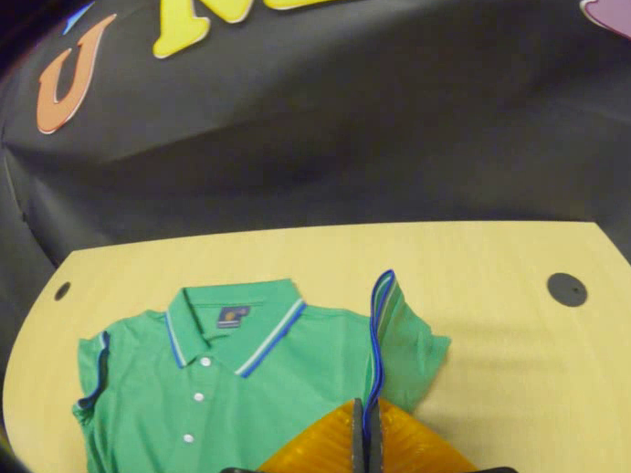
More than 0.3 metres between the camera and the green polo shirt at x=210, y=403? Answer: nope
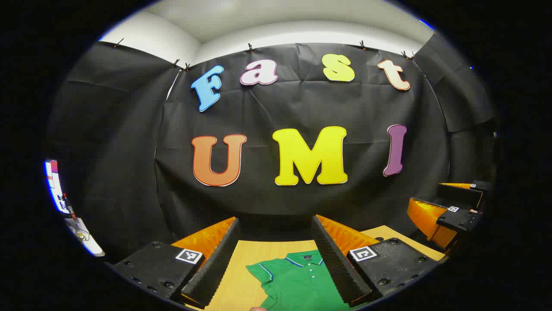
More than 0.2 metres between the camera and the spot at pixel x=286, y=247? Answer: yep
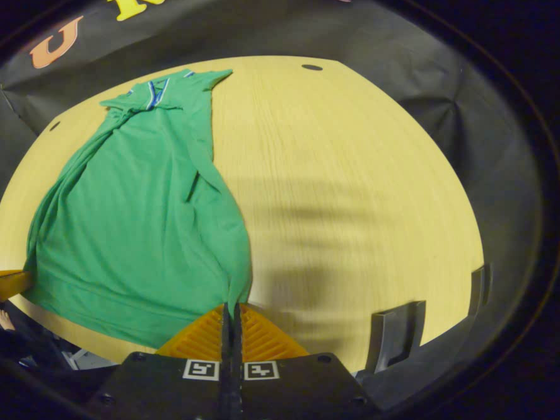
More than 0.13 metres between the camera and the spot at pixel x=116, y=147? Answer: yep
